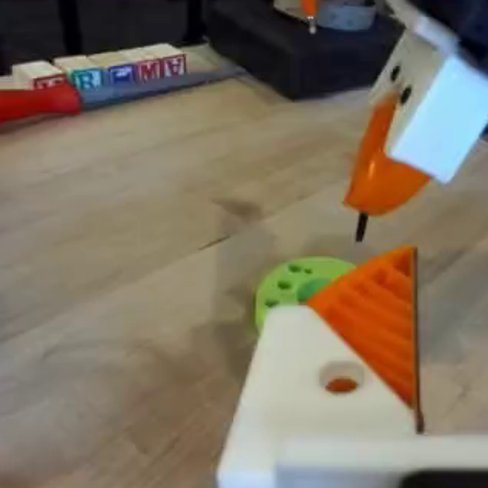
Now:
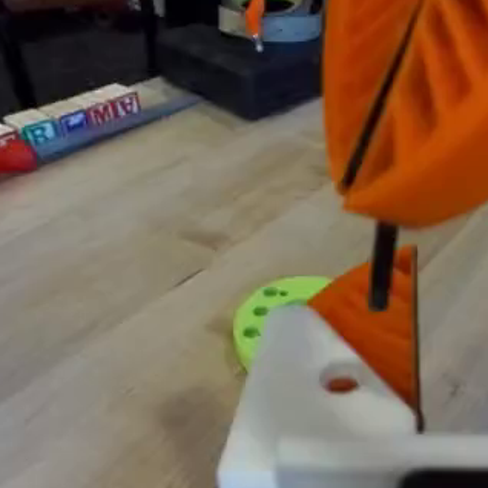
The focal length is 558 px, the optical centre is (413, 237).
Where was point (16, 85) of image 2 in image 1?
[65, 31]
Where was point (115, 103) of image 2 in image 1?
[163, 62]
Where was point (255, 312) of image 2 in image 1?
[279, 285]
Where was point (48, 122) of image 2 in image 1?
[96, 70]
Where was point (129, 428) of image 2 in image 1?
[143, 378]
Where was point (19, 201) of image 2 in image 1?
[58, 142]
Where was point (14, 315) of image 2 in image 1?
[42, 251]
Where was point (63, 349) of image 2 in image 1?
[86, 291]
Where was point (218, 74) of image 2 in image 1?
[267, 50]
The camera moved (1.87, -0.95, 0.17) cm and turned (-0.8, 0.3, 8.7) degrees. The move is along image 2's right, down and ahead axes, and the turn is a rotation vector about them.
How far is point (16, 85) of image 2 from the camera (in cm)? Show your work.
Match in image 1: (65, 31)
Lens distortion: small
Corrected for the turn = (65, 31) rotated by (0.8, -0.3, -8.7) degrees = (31, 77)
Disparity in x = 31 − 16 = 15 px
Pixels from centre = 31 − 413 = -382 px
Depth = (focal length × move right − pixels from centre × move ahead) / disparity = (558 × 1.87 − (-382) × 0.17) / 15 = (1043.46 − (-64.94)) / 15 = 1108.4 / 15 = 73.9 cm
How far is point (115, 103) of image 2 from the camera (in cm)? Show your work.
Match in image 1: (163, 62)
Lens distortion: small
Corrected for the turn = (163, 62) rotated by (0.8, -0.3, -8.7) degrees = (134, 93)
Disparity in x = 134 − 115 = 19 px
Pixels from centre = 134 − 413 = -279 px
Depth = (focal length × move right − pixels from centre × move ahead) / disparity = (558 × 1.87 − (-279) × 0.17) / 19 = (1043.46 − (-47.43)) / 19 = 1090.89 / 19 = 57.4 cm
